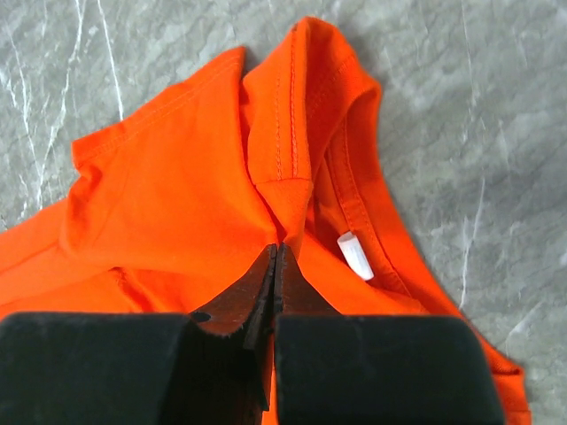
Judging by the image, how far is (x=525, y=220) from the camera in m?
0.174

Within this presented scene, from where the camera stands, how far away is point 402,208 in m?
0.194

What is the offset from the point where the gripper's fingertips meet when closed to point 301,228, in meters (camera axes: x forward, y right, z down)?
(0.025, 0.011, -0.009)

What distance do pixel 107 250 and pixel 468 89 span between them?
0.786 feet

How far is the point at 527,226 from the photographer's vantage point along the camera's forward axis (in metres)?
0.174

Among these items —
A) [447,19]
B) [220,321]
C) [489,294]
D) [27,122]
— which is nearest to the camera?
[220,321]

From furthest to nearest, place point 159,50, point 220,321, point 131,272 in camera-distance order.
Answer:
1. point 131,272
2. point 159,50
3. point 220,321

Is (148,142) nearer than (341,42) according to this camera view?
No

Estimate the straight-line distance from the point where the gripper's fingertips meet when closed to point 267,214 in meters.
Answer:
0.041

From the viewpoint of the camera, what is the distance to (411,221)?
0.194 meters

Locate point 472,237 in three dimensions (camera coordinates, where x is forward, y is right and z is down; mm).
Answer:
(185, 97, 14)

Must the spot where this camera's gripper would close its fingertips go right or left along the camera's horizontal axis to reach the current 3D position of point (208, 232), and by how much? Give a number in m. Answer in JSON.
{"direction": "left", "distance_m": 0.044}

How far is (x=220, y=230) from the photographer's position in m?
0.205

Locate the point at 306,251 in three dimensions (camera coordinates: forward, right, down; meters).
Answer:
(0.197, 0.009, 0.023)

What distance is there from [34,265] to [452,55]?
0.329m

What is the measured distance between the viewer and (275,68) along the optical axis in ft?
0.568

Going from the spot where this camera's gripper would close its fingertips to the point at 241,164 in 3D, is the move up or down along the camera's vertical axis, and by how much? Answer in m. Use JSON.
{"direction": "up", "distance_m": 0.044}

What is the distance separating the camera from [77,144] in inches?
9.94

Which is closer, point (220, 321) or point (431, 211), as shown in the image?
point (220, 321)

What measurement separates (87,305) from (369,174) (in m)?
0.254

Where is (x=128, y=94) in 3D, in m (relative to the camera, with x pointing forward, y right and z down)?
(0.245, -0.115, -0.082)

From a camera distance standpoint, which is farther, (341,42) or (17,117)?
(17,117)

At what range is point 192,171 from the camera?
213mm

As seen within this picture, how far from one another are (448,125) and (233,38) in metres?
0.133

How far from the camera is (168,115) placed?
0.226m

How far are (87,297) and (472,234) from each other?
0.951 ft

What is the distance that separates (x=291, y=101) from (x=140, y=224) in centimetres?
13.3
